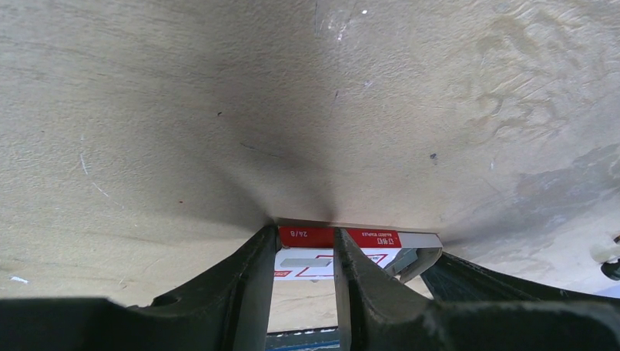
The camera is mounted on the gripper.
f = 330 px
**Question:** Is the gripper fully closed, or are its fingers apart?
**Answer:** The gripper is partly open, with a gap between its two fingers.

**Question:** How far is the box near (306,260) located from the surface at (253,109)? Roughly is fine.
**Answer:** I'd say 9 cm.

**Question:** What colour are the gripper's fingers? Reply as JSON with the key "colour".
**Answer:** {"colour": "black"}

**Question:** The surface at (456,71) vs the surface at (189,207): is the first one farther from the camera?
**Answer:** no

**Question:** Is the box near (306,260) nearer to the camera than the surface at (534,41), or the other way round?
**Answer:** I'd say the surface at (534,41).

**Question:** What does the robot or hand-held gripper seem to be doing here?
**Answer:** It seems to be picking up or placing a small box-like object on a flat surface.

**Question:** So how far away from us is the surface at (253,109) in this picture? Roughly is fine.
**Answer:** Depth: 9 cm.

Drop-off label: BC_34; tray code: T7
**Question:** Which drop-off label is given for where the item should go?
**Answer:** BC_34

